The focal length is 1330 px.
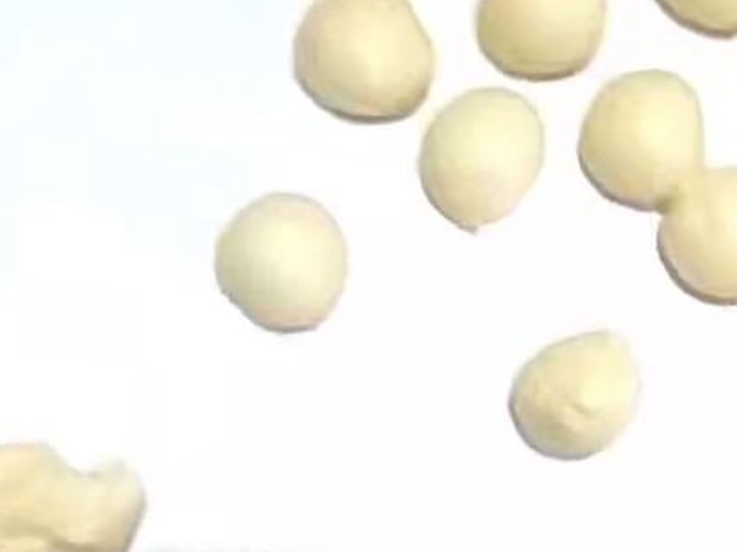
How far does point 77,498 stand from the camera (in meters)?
0.445

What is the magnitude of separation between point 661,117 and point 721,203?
0.036 meters

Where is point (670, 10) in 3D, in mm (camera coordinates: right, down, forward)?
(110, -97, 480)

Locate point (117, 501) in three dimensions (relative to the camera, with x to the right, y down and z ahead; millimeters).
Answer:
(-83, 75, 449)

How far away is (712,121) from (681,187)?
0.042m

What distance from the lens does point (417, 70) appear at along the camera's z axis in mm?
470

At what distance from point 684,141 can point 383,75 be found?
107 mm

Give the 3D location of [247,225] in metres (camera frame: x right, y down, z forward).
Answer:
(-0.041, -0.017, 0.456)

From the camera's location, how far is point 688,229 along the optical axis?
1.508 feet

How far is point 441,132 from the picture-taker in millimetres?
462

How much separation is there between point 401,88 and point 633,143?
84mm

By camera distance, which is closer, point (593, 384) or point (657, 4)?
point (593, 384)

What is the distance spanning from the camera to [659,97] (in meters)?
0.452

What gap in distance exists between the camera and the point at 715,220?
454mm

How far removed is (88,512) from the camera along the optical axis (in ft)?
1.455

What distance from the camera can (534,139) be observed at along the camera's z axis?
1.524 feet

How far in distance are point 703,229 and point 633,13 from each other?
88 mm

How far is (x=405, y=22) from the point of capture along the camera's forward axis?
0.461 metres

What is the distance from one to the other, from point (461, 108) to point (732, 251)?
0.348ft
